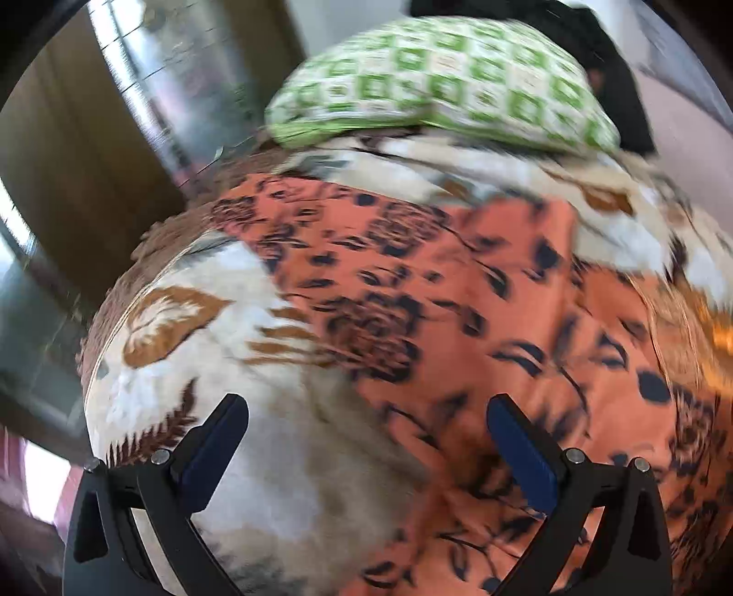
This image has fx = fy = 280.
Relative to the camera, pixel (474, 183) sits at a depth of 10.4 in.
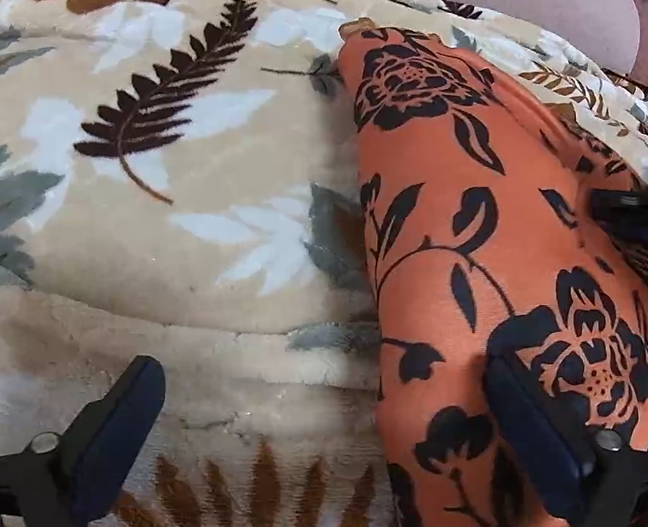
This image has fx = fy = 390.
Relative to the camera, pixel (126, 422) sits at a depth of 3.3 in.
